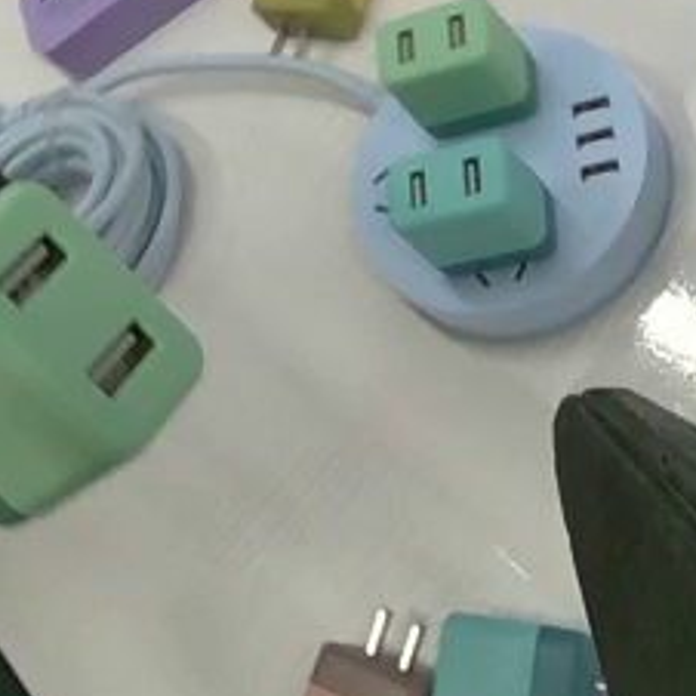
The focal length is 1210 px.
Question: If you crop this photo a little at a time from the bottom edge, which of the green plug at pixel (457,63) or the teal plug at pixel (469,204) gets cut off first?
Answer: the teal plug

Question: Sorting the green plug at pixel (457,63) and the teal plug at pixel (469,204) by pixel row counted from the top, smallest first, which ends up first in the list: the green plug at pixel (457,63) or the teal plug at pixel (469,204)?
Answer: the green plug

